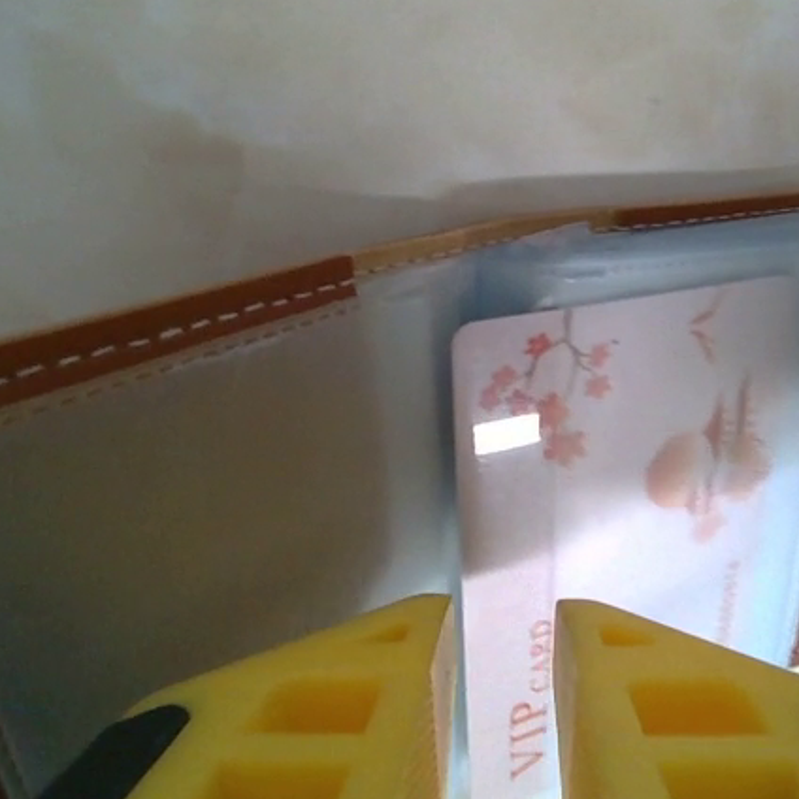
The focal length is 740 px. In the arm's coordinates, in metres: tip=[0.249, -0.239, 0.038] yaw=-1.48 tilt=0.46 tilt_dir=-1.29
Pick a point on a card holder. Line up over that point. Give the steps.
Card holder: pixel (166, 489)
Where the gripper would land: (468, 578)
Offset right in the picture ≈ -0.037 m
Offset up in the picture ≈ 0.017 m
Picture right, in the arm's axes = (cos(yaw), sin(yaw)) = (cos(-1.48), sin(-1.48)) = (0.091, -0.996)
Picture up, in the arm's axes = (-sin(yaw), cos(yaw)) = (0.996, 0.091)
Move = offset right * picture right + offset up * picture up = -0.037 * (0.091, -0.996) + 0.017 * (0.996, 0.091) = (0.014, 0.038) m
New position = tip + move = (0.249, -0.239) + (0.014, 0.038) = (0.263, -0.201) m
Distance to move = sqrt(0.014^2 + 0.038^2) = 0.040 m
Lined up already (within 0.02 m)? 0.040 >= 0.02, so no
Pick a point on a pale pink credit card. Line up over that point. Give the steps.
Pale pink credit card: pixel (622, 455)
Where the gripper would land: (468, 578)
Offset right in the picture ≈ 0.023 m
Offset up in the picture ≈ 0.015 m
Picture right, in the arm's axes = (cos(yaw), sin(yaw)) = (cos(-1.48), sin(-1.48)) = (0.091, -0.996)
Picture up, in the arm's axes = (-sin(yaw), cos(yaw)) = (0.996, 0.091)
Move = offset right * picture right + offset up * picture up = 0.023 * (0.091, -0.996) + 0.015 * (0.996, 0.091) = (0.017, -0.022) m
New position = tip + move = (0.249, -0.239) + (0.017, -0.022) = (0.266, -0.261) m
Distance to move = sqrt(0.017^2 + (-0.022)^2) = 0.028 m
Lined up already (within 0.02 m)? 0.028 >= 0.02, so no
